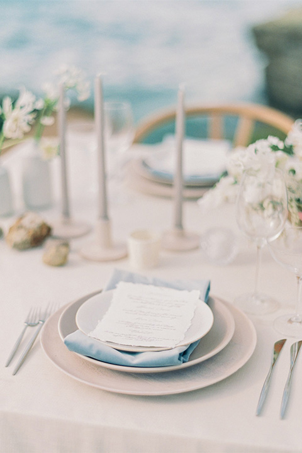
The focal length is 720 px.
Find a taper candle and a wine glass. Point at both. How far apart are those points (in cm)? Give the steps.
Taper candle: pixel (100, 145), depth ≈ 122.0 cm
Wine glass: pixel (261, 224), depth ≈ 107.0 cm
Offset in the image plane ≈ 28.1 cm
Depth offset = 122.0 - 107.0 = 15.0 cm
Distance = √(offset in the image plane² + depth offset²) = √(28.1² + 15.0²) = 31.9 cm
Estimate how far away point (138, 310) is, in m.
1.003
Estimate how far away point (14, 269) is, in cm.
120.4
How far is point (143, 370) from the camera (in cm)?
87.9
